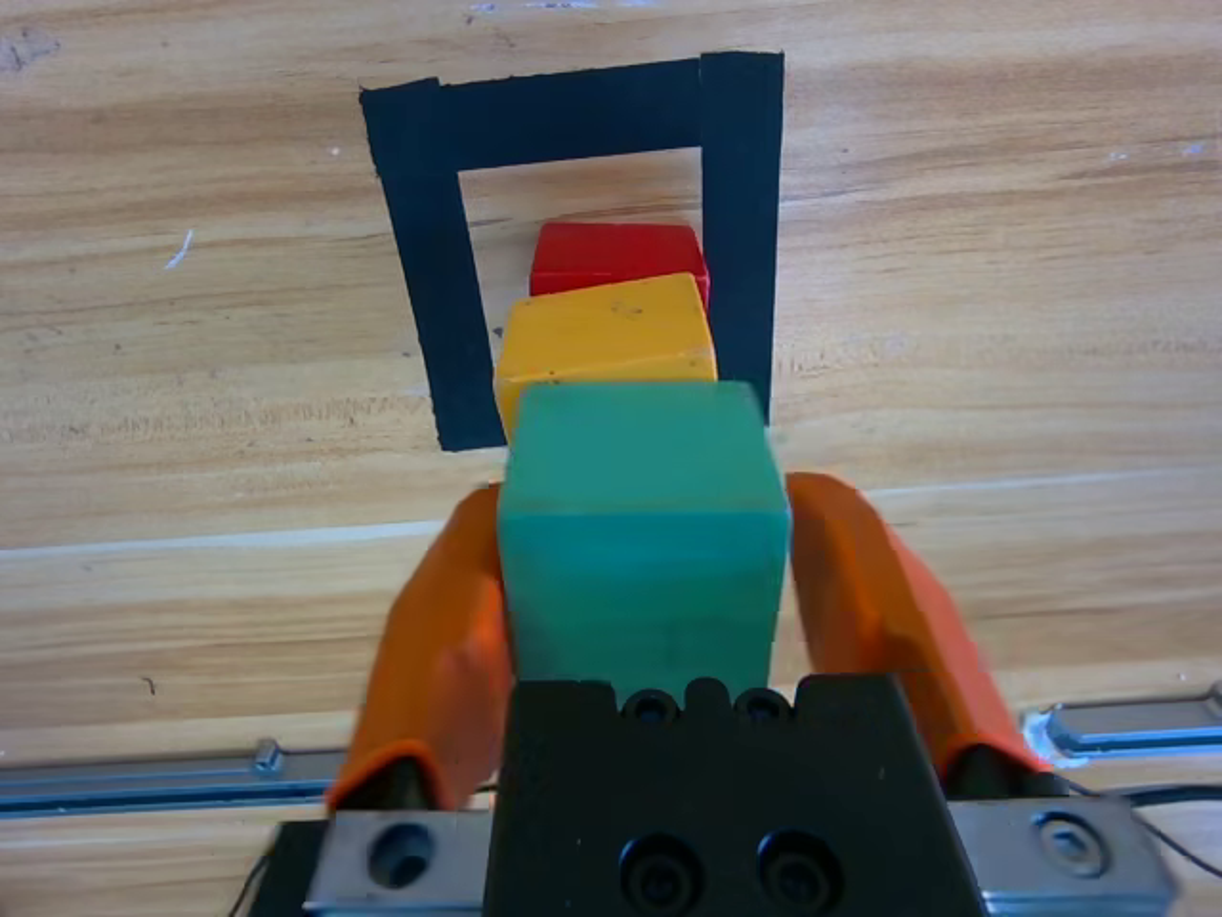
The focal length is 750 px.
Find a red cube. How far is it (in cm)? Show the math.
Location: (619, 251)
Opposite edges: (536, 257), (704, 262)
Span in pixels = sqrt((704 - 536)**2 + (262 - 257)**2) = 168 px
Actual span ~ 3.9 cm
Depth = focal length * actual span / span in pixels = 750 * 3.9 / 168 = 17.4 cm
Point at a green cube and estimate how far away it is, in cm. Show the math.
Location: (642, 537)
Opposite edges: (501, 542), (789, 542)
Span in pixels = 789 - 501 = 288 px
Actual span ~ 4.0 cm
Depth = focal length * actual span / span in pixels = 750 * 4.0 / 288 = 10.4 cm
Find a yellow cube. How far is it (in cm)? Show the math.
Location: (606, 342)
Opposite edges: (496, 376), (702, 314)
Span in pixels = sqrt((702 - 496)**2 + (376 - 314)**2) = 215 px
Actual span ~ 4.1 cm
Depth = focal length * actual span / span in pixels = 750 * 4.1 / 215 = 14.3 cm
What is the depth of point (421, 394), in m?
0.226
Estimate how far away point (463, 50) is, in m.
0.177
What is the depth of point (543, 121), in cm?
18.5
